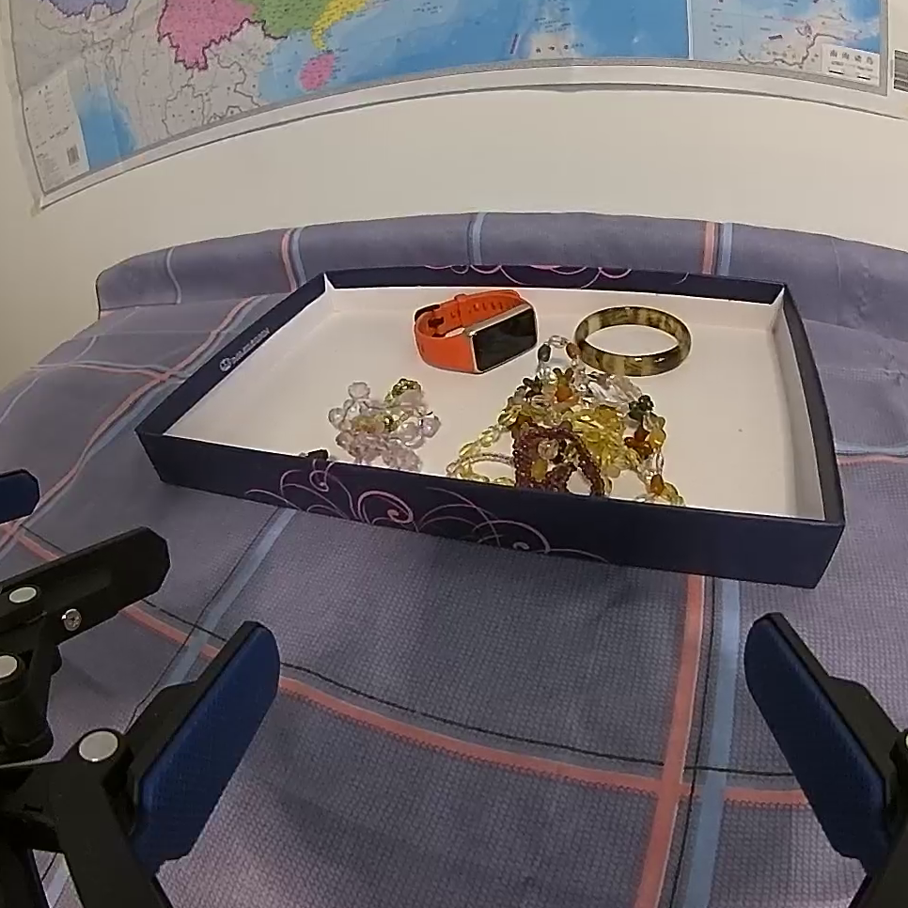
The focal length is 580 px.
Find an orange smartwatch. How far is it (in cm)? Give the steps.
Location: (471, 334)
Endpoints: (416, 340), (536, 325)
Size in pixels = √((536 − 416)² + (340 − 325)²) = 121 px
Physical size ≈ 6.3 cm
Depth = focal length × physical size ÷ size in pixels = 580 × 6.3 ÷ 121 = 30.2 cm
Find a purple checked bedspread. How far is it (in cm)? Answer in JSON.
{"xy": [513, 801], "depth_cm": 13.1}
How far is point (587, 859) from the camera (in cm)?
11.7
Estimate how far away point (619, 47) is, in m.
0.295
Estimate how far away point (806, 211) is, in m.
0.322
